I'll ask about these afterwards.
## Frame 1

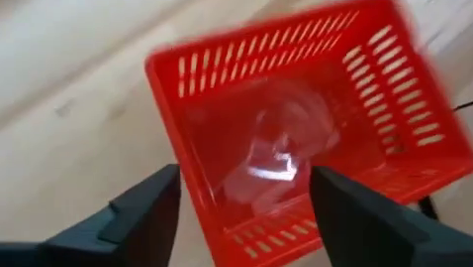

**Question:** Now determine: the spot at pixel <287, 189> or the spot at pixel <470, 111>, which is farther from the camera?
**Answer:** the spot at pixel <470, 111>

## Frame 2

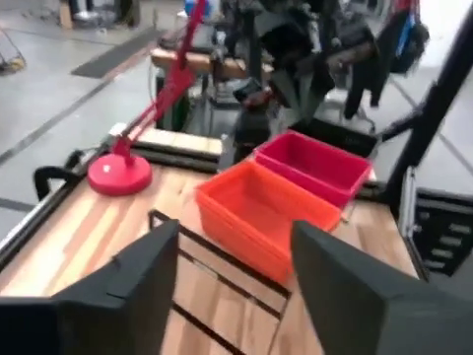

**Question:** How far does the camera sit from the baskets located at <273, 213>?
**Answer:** about 476 mm

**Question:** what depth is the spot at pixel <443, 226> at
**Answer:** about 815 mm

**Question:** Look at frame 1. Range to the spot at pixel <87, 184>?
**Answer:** about 194 mm

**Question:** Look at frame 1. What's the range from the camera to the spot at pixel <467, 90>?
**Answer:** about 268 mm

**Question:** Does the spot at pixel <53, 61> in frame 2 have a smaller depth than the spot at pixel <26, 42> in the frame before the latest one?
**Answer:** nope

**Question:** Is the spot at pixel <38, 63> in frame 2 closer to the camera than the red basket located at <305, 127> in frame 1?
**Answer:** nope

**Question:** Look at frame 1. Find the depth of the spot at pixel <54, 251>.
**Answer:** about 36 mm

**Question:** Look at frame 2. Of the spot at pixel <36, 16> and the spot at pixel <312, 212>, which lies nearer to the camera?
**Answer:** the spot at pixel <312, 212>

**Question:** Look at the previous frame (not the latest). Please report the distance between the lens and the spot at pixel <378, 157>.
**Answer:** about 237 mm

